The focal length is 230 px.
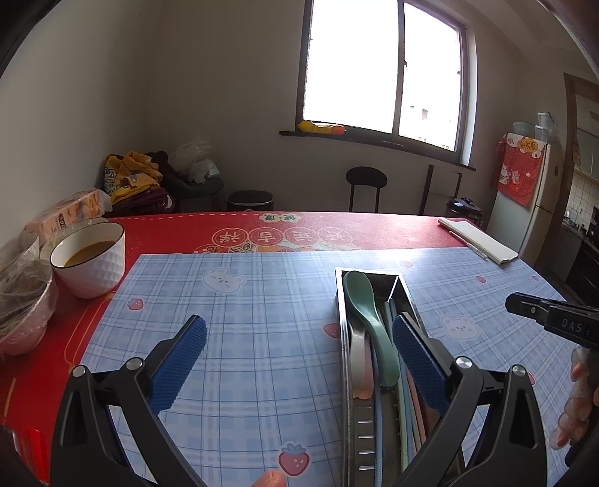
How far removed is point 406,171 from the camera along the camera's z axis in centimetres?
134.5

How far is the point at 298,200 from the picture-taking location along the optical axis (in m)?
1.316

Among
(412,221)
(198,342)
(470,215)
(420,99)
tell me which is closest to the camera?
(198,342)

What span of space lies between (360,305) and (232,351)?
0.151 m

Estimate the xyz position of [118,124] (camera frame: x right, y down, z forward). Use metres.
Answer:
(-0.800, -0.553, 0.679)

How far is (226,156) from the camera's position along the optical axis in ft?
3.685

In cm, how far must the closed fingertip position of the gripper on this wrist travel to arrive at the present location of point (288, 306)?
16.7

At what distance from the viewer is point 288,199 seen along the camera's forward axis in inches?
51.26

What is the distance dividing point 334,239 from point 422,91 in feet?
5.272

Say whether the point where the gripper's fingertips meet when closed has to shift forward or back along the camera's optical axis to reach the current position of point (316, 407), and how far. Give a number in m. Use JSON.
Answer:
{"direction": "forward", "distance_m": 0.042}

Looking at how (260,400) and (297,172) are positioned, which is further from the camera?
(297,172)

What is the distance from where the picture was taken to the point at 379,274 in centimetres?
29.9

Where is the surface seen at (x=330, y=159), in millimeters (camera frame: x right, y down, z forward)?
(183, -509, 1235)

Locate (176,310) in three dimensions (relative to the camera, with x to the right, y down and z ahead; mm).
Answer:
(-157, 79, 263)

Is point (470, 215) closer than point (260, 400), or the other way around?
point (260, 400)

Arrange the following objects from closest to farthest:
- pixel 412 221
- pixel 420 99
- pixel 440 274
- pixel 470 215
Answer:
pixel 440 274
pixel 412 221
pixel 470 215
pixel 420 99

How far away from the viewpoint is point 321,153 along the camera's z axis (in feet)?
3.976

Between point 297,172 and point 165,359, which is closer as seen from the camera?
point 165,359

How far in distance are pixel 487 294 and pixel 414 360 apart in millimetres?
396

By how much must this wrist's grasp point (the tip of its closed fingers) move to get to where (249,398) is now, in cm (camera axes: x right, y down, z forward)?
(-4.4, 10.2, 4.5)

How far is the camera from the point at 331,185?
1.305m

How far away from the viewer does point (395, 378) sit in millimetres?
184

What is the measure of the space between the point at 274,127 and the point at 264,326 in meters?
1.128

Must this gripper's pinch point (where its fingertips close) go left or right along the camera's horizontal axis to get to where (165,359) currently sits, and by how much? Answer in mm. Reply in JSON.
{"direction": "left", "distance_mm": 50}

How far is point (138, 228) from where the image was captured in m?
0.455

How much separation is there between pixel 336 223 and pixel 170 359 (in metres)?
0.509

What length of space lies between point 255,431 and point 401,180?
5.078ft
